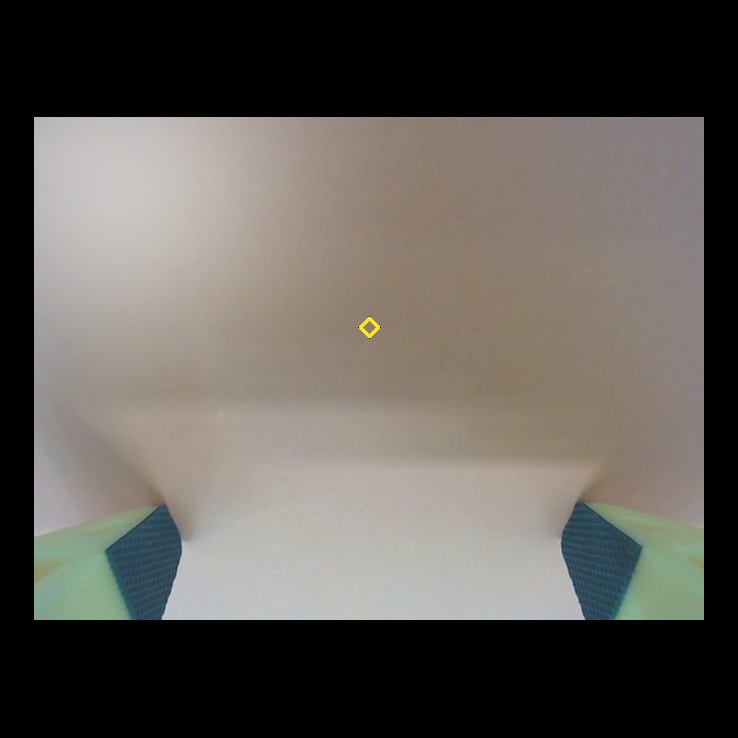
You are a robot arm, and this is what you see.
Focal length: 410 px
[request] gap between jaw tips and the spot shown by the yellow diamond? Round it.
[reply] 2 inches.
